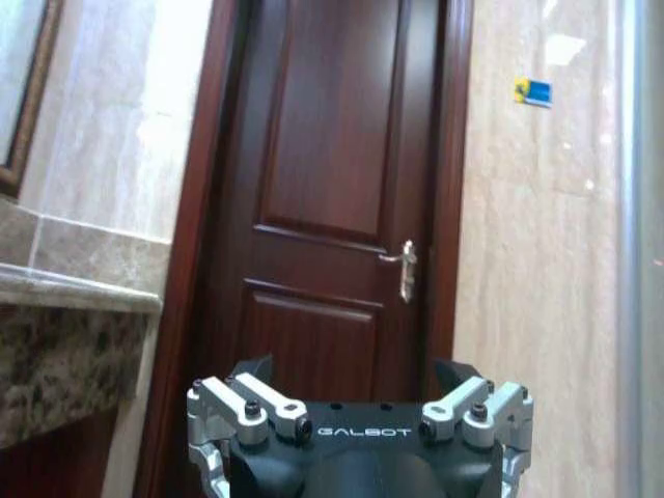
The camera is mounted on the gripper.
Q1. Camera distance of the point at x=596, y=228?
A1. 41.2 in.

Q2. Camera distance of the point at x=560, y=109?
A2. 43.2 in.

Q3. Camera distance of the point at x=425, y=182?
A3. 44.8 in.

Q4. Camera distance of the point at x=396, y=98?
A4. 46.0 in.

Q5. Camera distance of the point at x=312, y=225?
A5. 43.2 in.

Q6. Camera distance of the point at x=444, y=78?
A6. 43.4 in.

